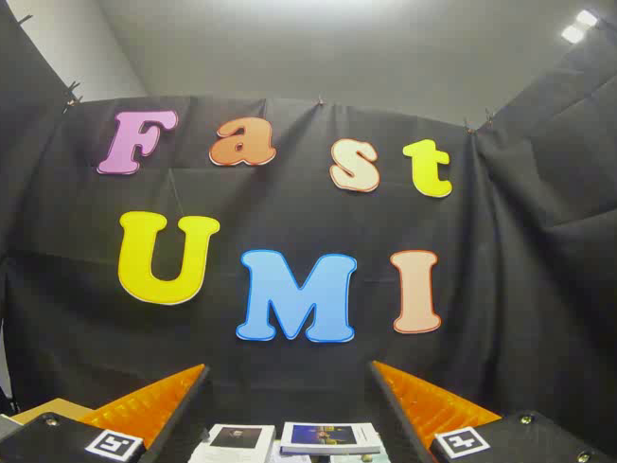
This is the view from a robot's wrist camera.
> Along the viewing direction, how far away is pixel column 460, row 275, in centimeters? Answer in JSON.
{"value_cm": 96.7}
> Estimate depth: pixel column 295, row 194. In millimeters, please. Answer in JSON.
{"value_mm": 1031}
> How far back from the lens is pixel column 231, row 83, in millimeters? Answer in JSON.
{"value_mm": 2661}
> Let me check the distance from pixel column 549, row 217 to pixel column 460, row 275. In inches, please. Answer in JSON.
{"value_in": 15.2}
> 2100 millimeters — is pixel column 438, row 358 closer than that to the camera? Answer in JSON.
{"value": true}
